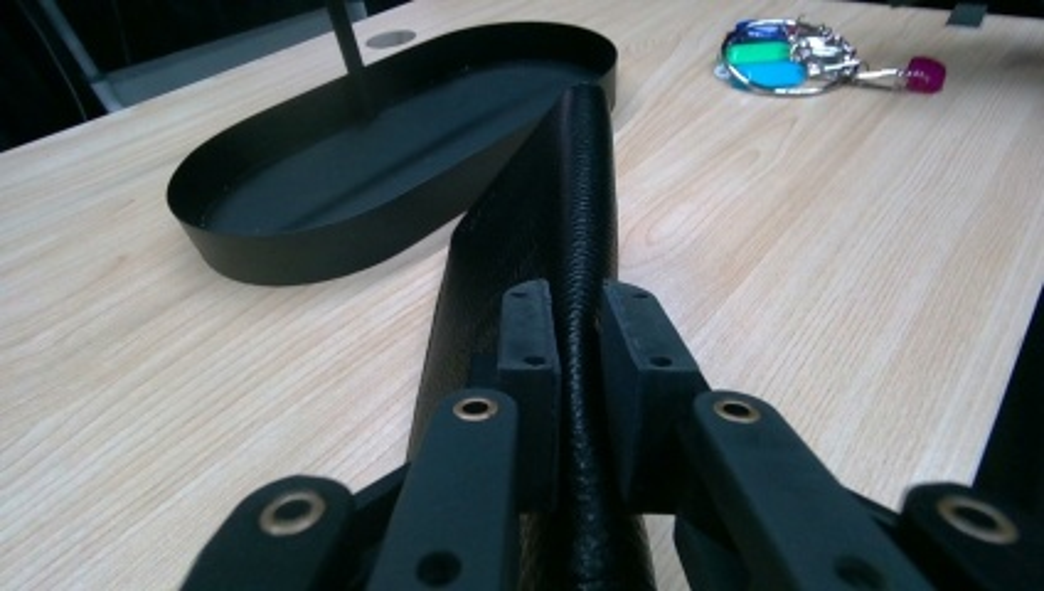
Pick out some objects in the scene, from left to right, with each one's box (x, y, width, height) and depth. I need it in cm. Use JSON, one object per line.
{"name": "black oval tray", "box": [167, 22, 449, 264], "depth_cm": 32.5}
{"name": "keychain with keys", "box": [717, 20, 229, 76], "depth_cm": 36.5}

